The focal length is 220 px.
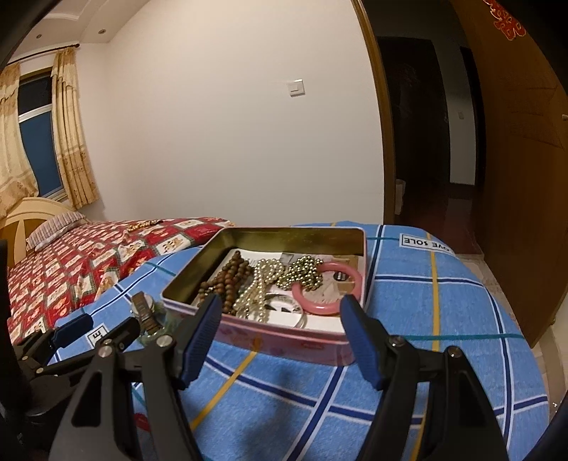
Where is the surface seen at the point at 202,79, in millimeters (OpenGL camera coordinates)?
(-502, 1093, -1095)

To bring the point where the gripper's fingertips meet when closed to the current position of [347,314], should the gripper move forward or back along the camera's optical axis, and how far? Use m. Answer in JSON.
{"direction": "back", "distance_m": 0.024}

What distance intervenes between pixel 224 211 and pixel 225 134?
56.3cm

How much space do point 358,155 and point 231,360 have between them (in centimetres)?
115.8

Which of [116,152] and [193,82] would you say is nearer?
[193,82]

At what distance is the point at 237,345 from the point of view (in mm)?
185

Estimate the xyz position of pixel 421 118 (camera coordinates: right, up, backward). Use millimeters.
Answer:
(1681, 1442, -1813)

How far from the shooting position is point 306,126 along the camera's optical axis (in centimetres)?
107.2

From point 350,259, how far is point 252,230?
0.135 m

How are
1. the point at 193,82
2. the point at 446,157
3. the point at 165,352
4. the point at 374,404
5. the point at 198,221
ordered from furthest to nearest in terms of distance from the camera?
the point at 446,157
the point at 193,82
the point at 198,221
the point at 374,404
the point at 165,352

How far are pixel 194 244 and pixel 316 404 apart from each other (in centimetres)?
41.2

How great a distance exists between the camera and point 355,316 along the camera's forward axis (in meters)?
0.095

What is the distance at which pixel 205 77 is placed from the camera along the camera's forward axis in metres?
1.081

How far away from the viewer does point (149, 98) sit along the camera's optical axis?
49.88 inches

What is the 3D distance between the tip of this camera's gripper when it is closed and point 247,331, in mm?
53

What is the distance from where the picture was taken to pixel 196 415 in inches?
4.75

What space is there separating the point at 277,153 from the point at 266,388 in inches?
49.12

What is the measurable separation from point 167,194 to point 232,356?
1.844 meters

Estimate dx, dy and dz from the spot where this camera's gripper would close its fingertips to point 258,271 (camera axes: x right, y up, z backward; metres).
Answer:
(-0.022, 0.002, -0.123)

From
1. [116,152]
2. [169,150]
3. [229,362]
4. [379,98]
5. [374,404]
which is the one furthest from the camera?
[116,152]

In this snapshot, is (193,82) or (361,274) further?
(193,82)

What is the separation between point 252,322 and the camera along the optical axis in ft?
0.507

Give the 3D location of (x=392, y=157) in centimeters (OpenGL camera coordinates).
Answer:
(61.5, 45.5, -98.5)

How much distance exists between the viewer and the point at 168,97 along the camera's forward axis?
1225mm

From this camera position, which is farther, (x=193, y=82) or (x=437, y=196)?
(x=437, y=196)

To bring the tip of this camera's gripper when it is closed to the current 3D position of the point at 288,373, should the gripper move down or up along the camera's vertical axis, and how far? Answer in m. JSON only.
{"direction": "down", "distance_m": 0.070}

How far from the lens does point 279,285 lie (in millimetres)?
246
